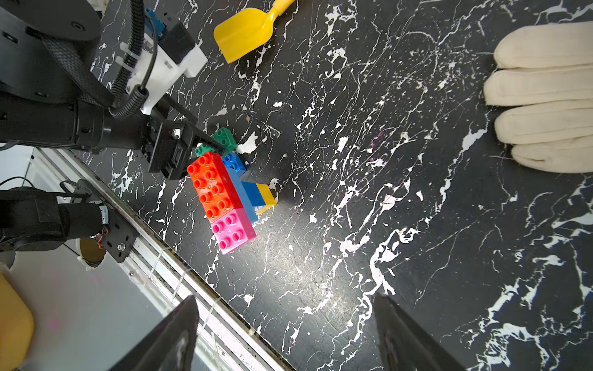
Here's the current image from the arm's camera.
Q: Answer true or false: in the wrist camera view, the gripper is to the left of the yellow toy shovel @ (250, 31).
A: false
Q: Cropping away the upper part of the picture bit by bit, which of the yellow toy shovel @ (250, 31) or the red brick @ (212, 186) is the last to remain?
A: the red brick
Q: Which direction, right or left, would the yellow toy shovel @ (250, 31) travel in this view if relocated to the gripper's other side?
A: right
